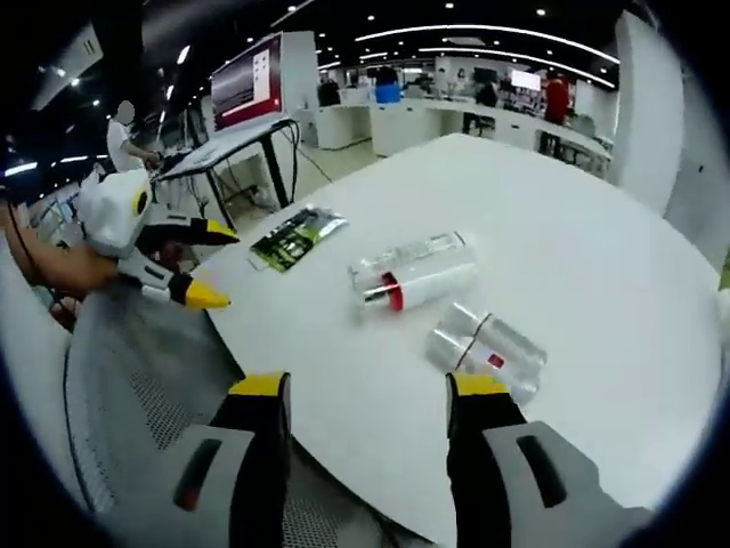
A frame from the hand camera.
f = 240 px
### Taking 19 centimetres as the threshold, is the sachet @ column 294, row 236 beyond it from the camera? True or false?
true

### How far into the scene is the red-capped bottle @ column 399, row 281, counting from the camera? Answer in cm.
26.2 centimetres

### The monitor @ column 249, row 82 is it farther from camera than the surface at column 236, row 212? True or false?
false

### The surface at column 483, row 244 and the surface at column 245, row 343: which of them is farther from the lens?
the surface at column 483, row 244

